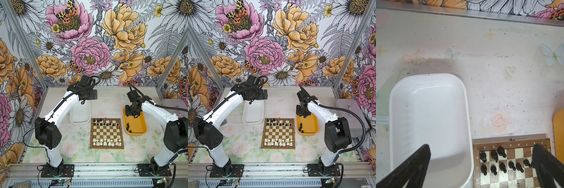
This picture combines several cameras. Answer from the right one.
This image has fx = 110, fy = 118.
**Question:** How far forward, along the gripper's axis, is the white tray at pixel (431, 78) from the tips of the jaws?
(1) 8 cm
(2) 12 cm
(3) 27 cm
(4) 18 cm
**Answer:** 4

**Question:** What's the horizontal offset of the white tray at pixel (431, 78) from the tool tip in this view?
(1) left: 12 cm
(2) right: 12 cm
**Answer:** 1

